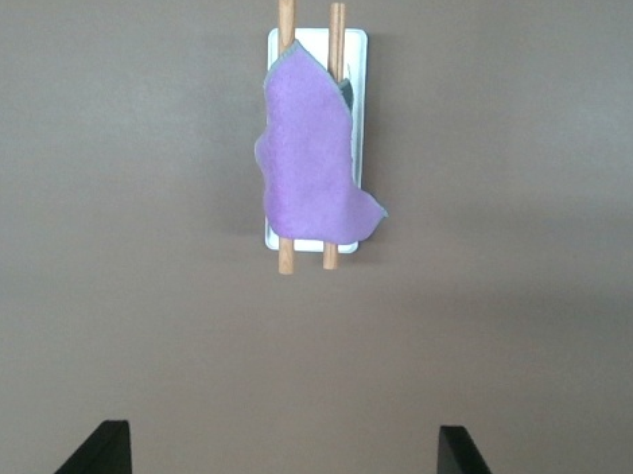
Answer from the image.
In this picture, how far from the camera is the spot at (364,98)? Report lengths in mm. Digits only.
562
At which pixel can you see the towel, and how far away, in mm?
(309,150), 458 mm
